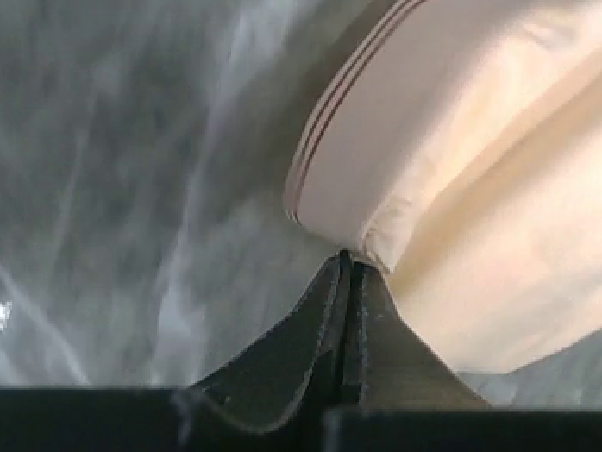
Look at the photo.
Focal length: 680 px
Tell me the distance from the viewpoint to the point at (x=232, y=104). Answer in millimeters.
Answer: 174 mm
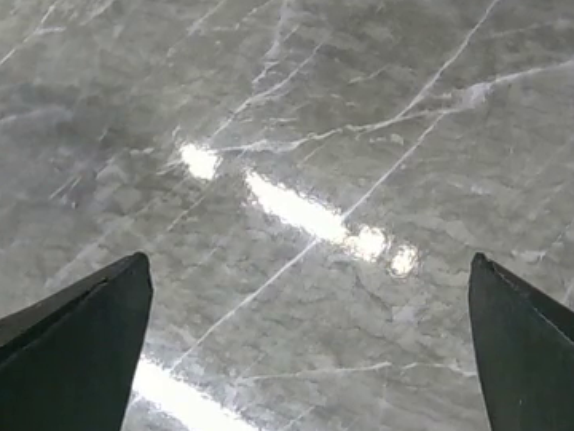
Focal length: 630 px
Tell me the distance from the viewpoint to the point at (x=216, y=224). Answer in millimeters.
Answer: 409 mm
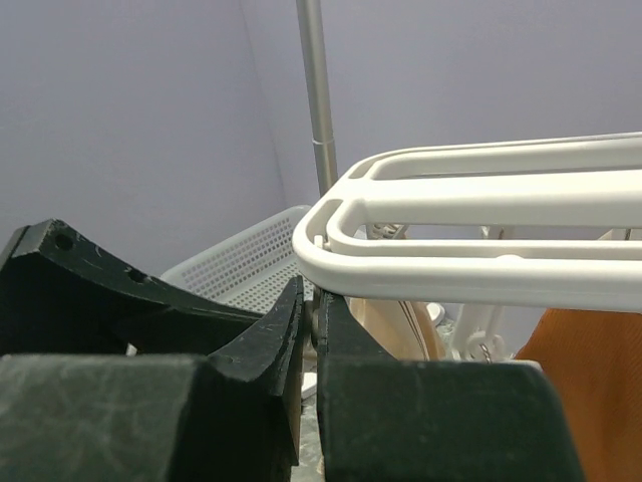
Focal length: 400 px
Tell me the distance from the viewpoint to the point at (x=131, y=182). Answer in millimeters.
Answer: 674 mm
